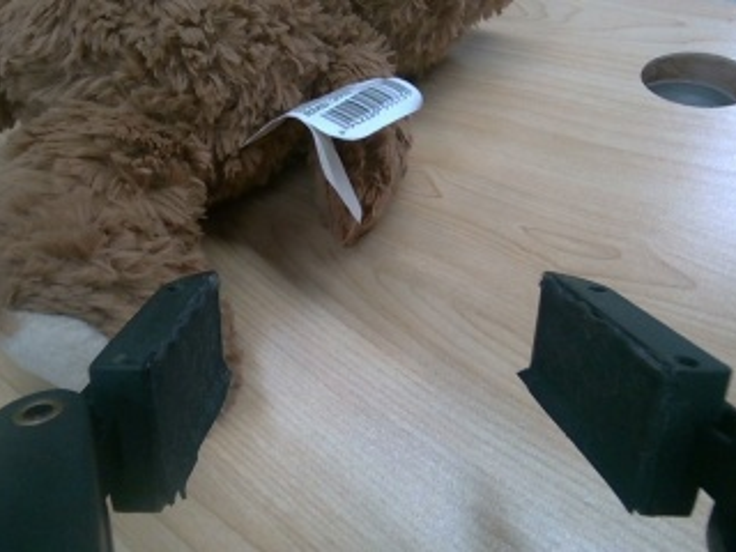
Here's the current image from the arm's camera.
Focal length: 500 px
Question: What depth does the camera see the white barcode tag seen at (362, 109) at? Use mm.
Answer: It's roughly 148 millimeters from the lens.

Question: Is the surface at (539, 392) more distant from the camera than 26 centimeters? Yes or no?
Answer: no

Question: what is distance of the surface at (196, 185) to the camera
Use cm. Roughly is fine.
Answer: Around 17 centimeters.

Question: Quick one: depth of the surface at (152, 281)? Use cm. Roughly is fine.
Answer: Its depth is about 14 centimeters.

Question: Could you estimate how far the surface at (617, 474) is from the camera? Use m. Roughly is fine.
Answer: It's roughly 0.08 meters from the lens.

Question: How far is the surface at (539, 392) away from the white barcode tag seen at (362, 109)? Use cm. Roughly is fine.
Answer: About 9 centimeters apart.

